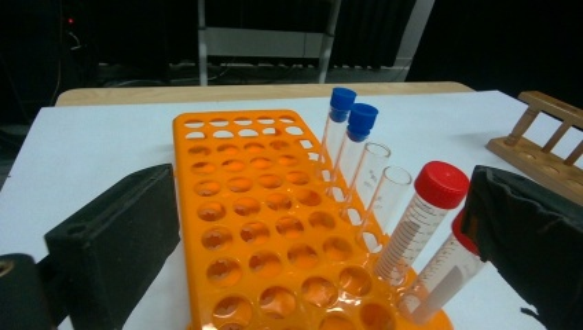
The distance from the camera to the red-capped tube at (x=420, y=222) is 14.2 centimeters.
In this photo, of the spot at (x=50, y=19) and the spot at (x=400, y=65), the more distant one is the spot at (x=400, y=65).
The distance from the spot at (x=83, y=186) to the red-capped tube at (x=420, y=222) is 26.6 centimeters.
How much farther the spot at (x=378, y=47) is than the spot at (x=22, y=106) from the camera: 136.9 centimeters.
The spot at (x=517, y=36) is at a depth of 103.5 centimeters.
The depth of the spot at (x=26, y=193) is 24.0 centimeters.
